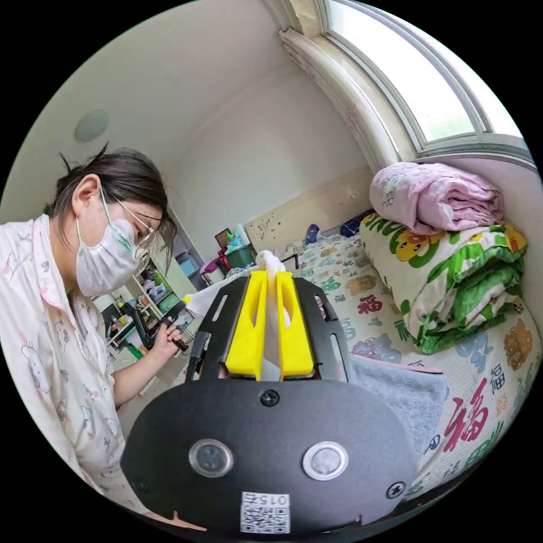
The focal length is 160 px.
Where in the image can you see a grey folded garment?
(404, 395)

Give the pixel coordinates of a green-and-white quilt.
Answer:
[451, 276]

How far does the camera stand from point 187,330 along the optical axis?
347.2 centimetres

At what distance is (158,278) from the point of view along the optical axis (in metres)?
3.232

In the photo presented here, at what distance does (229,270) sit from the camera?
140.30 inches

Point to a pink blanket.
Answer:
(434, 198)
